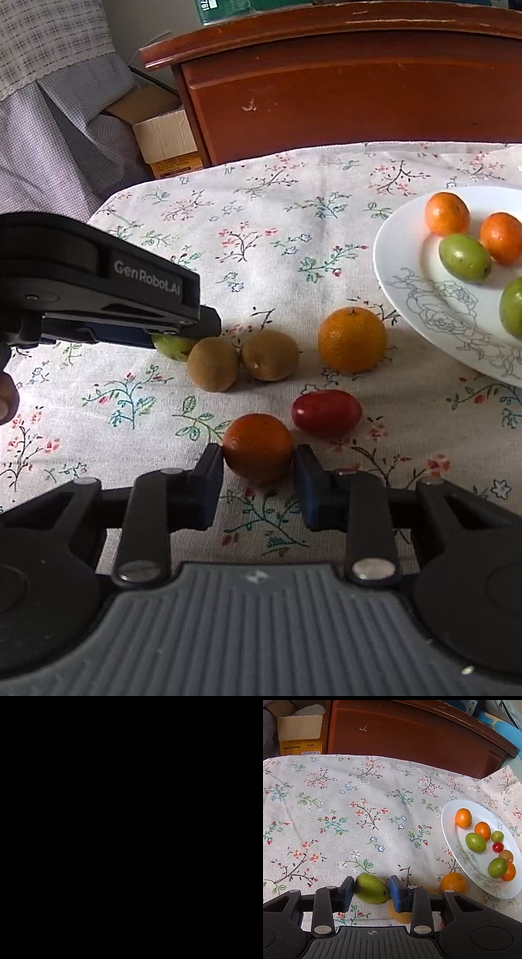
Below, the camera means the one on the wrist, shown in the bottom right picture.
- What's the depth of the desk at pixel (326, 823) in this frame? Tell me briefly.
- The range from the camera to the desk at pixel (326, 823) is 20.5 centimeters.
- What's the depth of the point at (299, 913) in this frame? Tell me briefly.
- The range from the camera to the point at (299, 913) is 7.2 centimeters.
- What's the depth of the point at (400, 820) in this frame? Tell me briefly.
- The range from the camera to the point at (400, 820) is 24.3 centimeters.
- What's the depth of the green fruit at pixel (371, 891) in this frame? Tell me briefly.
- The range from the camera to the green fruit at pixel (371, 891) is 13.6 centimeters.
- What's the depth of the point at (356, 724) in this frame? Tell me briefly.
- The range from the camera to the point at (356, 724) is 26.7 centimeters.
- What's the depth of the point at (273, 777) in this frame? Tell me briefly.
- The range from the camera to the point at (273, 777) is 22.6 centimeters.
